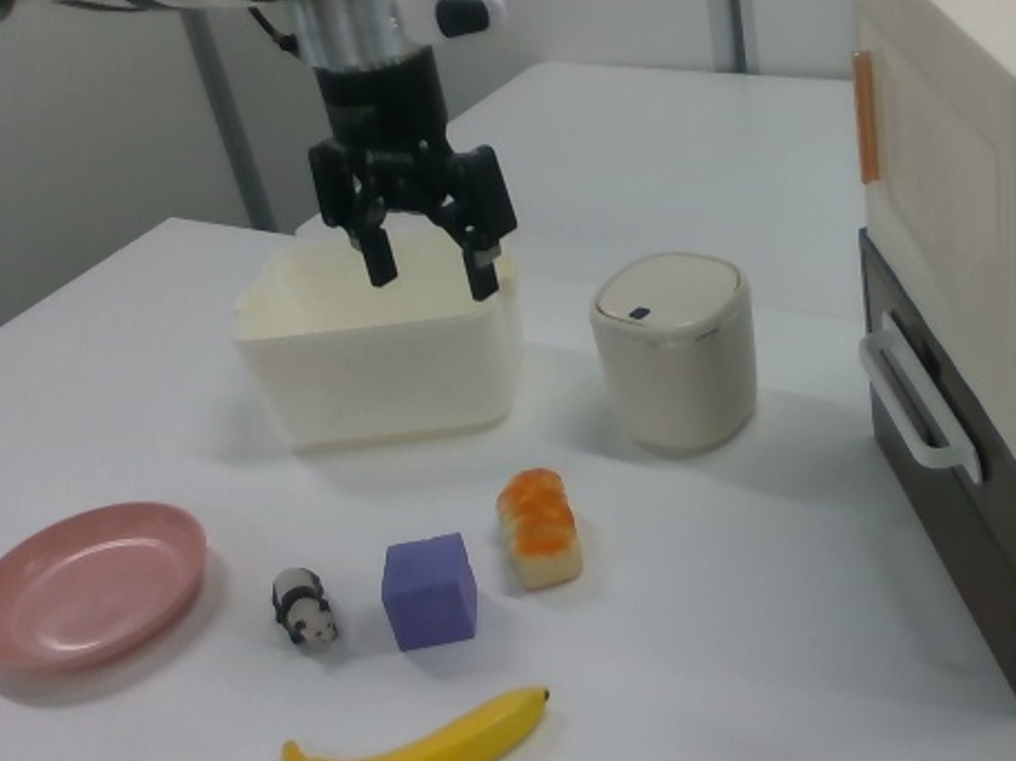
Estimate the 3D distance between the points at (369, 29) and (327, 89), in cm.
5.6
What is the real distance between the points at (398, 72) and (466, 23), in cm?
5.2
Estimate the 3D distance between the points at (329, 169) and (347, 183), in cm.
2.1
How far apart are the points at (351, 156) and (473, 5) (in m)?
0.140
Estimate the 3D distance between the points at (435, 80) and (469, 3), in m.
0.059
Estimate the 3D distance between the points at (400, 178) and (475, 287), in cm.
8.6
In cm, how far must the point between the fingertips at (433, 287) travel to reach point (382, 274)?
4.4
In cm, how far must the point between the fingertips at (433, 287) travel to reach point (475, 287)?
5.1
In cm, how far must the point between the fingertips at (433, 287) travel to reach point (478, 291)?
5.1
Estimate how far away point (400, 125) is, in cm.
84.6
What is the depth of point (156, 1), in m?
0.758
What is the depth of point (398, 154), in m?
0.875
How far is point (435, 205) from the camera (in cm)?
87.5
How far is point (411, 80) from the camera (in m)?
0.841
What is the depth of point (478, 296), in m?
0.902
